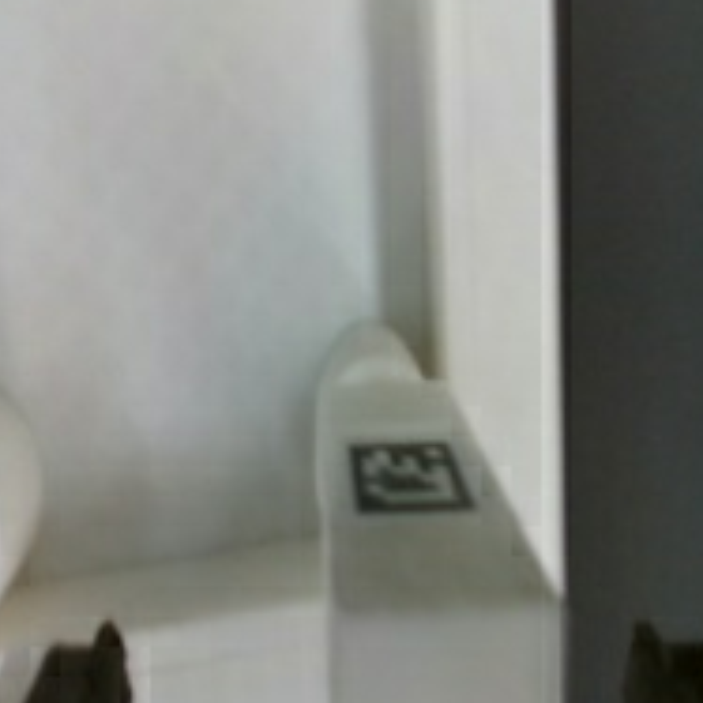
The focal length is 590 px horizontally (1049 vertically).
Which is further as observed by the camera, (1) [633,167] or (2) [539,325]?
(1) [633,167]

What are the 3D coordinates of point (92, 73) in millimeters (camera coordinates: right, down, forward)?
(-72, -44, 165)

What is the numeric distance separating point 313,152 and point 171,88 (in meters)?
0.041

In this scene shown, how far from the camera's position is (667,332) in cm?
18.5

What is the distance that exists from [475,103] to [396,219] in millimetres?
35

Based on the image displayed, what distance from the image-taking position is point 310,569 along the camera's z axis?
172 millimetres

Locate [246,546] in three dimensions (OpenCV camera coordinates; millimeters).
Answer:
(-33, 34, 183)

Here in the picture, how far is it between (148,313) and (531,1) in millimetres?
114

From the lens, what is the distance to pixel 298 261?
6.85 inches

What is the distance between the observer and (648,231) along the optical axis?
0.181 metres

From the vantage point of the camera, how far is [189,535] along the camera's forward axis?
18.2 cm

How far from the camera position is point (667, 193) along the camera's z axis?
0.180 meters

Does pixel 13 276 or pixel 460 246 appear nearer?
pixel 460 246

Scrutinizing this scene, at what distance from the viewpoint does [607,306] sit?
18.3 cm

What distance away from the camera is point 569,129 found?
176 millimetres

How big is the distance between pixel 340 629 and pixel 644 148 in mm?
143

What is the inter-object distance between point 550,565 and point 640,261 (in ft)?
0.203

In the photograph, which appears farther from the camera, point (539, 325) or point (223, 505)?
point (223, 505)

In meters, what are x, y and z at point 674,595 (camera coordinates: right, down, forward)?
(0.105, 0.045, 0.195)

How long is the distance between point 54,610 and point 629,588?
0.177 m

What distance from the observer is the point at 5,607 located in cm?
17.2
